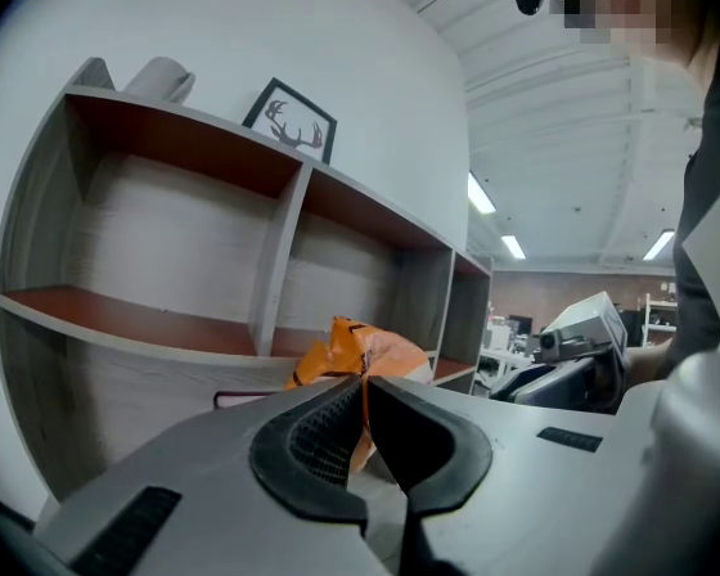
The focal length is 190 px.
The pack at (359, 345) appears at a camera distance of 0.1 m.
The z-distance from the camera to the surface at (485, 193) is 1.8 m.
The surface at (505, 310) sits 4.3 m from the camera.
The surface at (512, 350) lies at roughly 2.1 m from the camera.
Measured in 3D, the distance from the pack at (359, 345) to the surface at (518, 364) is 2.6 m.
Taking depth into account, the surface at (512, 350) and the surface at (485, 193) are 1.9 m apart.
